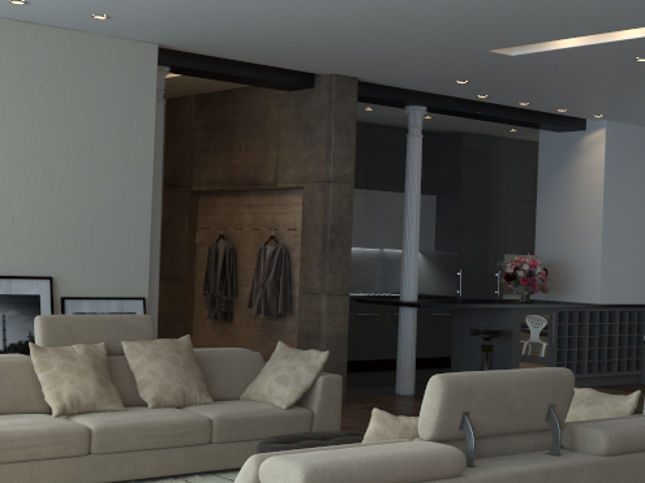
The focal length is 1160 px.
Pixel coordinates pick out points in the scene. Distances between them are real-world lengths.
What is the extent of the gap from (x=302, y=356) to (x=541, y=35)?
9.31 feet

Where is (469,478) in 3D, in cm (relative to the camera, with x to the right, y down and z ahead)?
(54, 87, 421)

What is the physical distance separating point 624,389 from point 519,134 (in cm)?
373

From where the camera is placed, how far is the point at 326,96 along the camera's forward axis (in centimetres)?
1044

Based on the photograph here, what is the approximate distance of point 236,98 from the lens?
38.0ft

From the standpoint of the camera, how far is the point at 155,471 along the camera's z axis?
267 inches

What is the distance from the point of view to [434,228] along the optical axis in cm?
1480

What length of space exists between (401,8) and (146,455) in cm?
323

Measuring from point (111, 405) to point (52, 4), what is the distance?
2808mm

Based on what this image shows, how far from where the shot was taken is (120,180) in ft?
29.8

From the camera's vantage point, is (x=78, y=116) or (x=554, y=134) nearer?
(x=78, y=116)

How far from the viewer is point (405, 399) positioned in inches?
441

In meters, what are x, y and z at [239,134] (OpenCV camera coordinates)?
(-0.82, -1.06, 11.52)

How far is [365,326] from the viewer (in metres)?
13.6

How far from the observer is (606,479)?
15.4ft

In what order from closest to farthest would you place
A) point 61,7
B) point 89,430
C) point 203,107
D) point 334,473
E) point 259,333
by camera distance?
point 334,473 < point 89,430 < point 61,7 < point 259,333 < point 203,107

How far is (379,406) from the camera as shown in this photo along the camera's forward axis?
10559 mm

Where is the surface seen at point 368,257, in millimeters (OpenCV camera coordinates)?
(581, 198, 14612)

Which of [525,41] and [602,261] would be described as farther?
[602,261]

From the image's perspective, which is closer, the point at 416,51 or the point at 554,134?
the point at 416,51

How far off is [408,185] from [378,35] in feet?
10.7

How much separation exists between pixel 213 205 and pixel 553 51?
4.52 metres

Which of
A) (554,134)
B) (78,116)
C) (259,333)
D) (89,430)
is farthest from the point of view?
(554,134)
